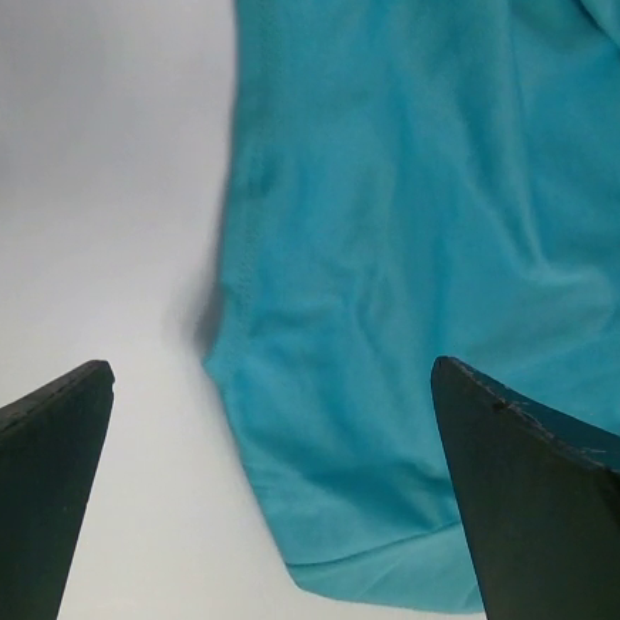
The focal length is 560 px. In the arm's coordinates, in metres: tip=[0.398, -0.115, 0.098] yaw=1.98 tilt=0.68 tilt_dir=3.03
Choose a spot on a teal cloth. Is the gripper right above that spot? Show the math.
Teal cloth: at (478, 174)
Spot straight below the gripper: (189, 288)
Error right in the image: about 0.138 m
Error up in the image: about 0.041 m
Image right, in the arm's axes = (cos(yaw), sin(yaw)) = (cos(1.98), sin(1.98)) = (-0.398, 0.917)
Image up, in the arm's axes = (-sin(yaw), cos(yaw)) = (-0.917, -0.398)
Move = error right * image right + error up * image up = 0.138 * (-0.398, 0.917) + 0.041 * (-0.917, -0.398) = (-0.093, 0.110) m
Target = tip + move = (0.398, -0.115) + (-0.093, 0.110) = (0.305, -0.005) m
Distance to move = sqrt((-0.093)^2 + 0.110^2) = 0.144 m
Lined up (within 0.02 m)? 0.144 >= 0.02, so no
